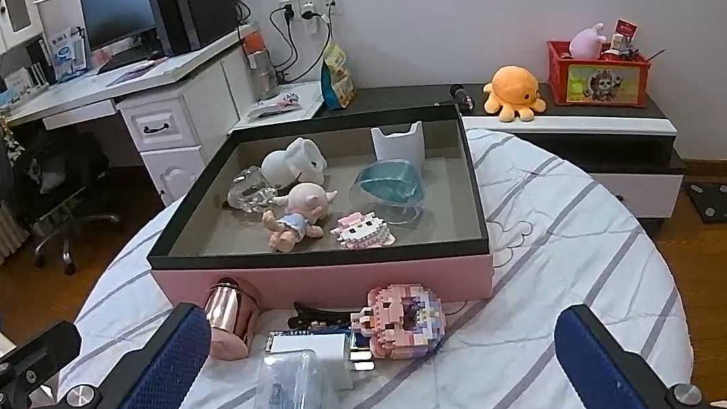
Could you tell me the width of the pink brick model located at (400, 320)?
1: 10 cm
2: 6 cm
2
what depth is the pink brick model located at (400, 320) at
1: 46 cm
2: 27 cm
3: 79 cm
2
